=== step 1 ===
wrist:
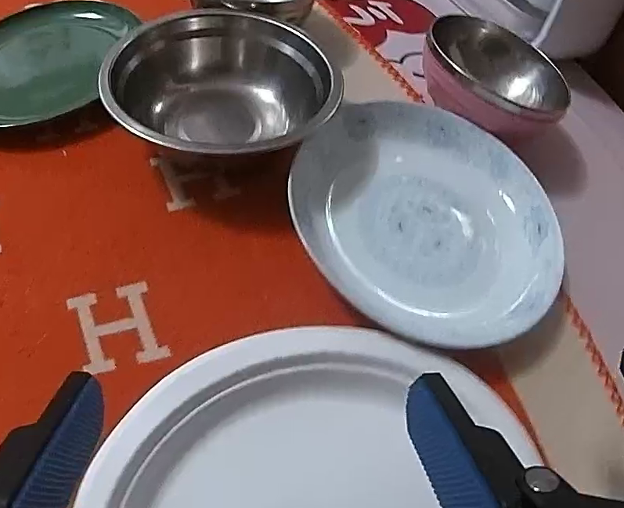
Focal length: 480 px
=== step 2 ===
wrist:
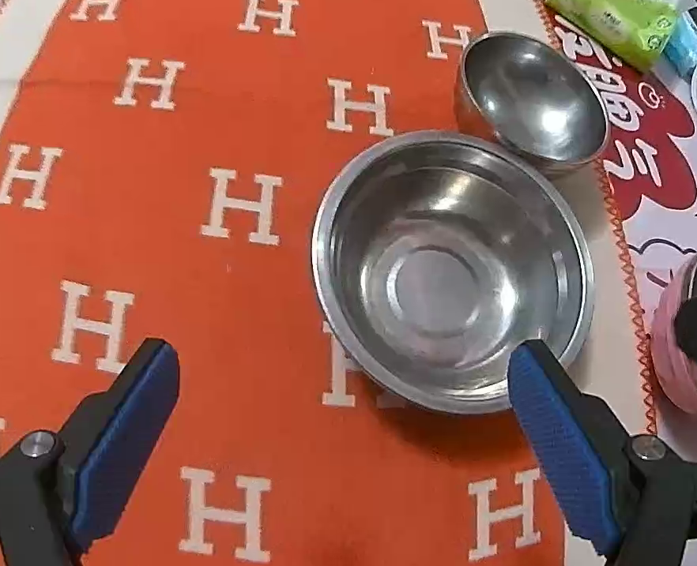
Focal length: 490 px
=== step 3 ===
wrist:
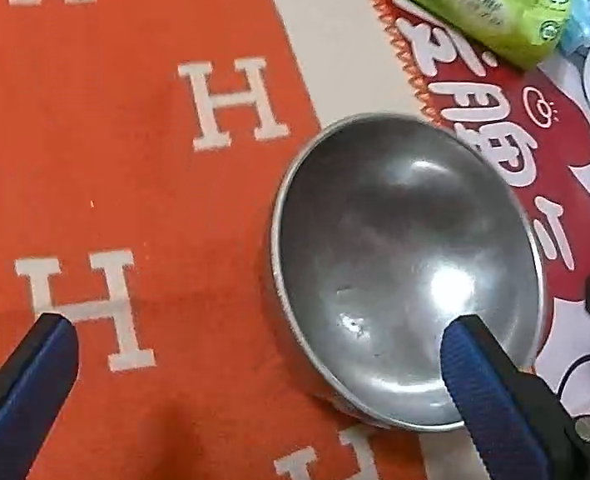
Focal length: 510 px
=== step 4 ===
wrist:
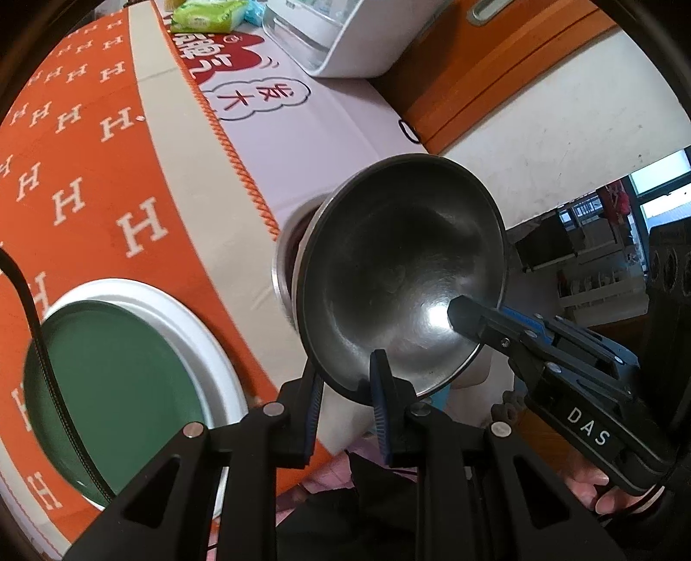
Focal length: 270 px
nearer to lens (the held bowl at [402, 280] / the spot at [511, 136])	the held bowl at [402, 280]
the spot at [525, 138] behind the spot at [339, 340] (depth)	0.13 m
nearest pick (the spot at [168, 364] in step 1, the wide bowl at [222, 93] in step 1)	the spot at [168, 364] in step 1
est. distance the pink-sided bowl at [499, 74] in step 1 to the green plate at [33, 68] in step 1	0.38 m
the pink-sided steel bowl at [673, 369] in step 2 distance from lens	0.24 m
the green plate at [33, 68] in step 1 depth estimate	0.32 m
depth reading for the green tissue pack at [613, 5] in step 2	0.36 m
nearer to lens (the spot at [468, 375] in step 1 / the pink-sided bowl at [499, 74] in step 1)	the spot at [468, 375] in step 1
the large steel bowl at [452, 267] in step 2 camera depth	0.28 m
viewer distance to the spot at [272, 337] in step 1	0.22 m
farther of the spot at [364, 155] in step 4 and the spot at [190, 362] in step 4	the spot at [364, 155] in step 4
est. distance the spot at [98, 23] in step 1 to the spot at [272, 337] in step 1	0.32 m
